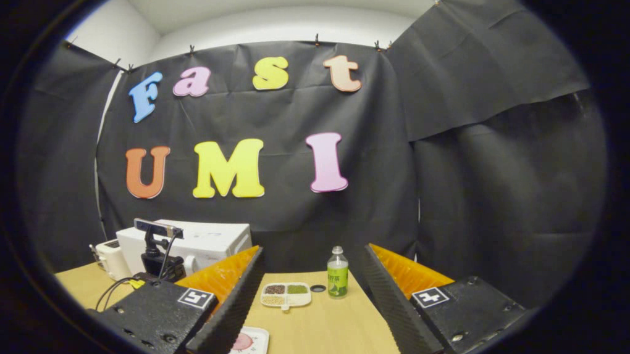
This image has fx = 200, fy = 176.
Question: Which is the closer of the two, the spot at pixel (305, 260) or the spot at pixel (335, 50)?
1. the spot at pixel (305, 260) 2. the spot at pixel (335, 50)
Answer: 1

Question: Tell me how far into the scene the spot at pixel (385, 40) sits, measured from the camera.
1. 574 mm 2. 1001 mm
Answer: 2

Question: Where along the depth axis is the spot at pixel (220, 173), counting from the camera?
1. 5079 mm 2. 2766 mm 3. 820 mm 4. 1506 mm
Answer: 3

